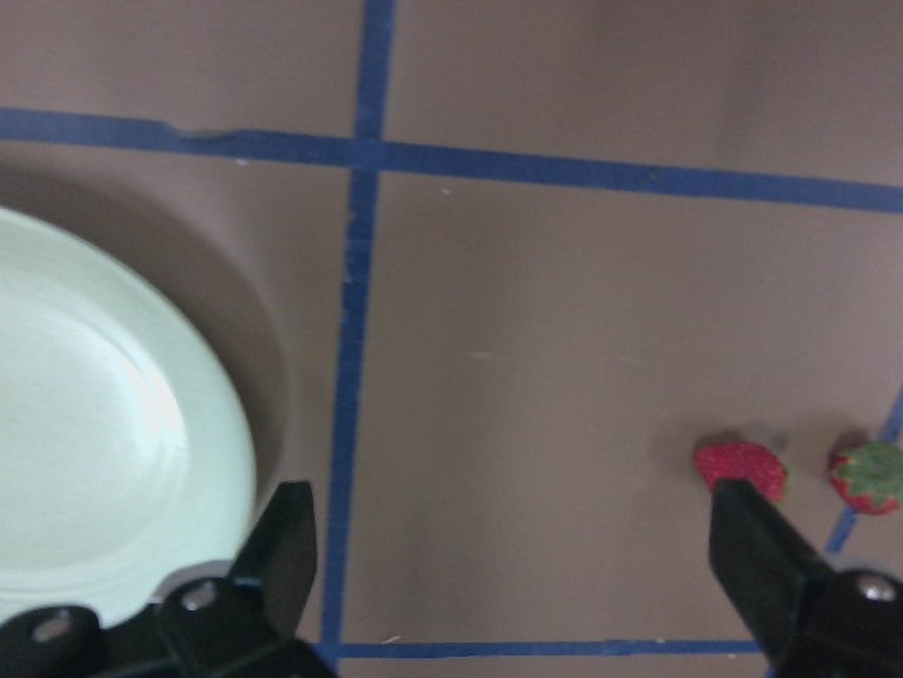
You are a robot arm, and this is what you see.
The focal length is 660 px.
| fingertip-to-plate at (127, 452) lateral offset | left: 141 mm |
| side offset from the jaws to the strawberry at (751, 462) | right: 103 mm |
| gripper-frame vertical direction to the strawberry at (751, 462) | down |
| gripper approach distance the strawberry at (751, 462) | 106 mm |
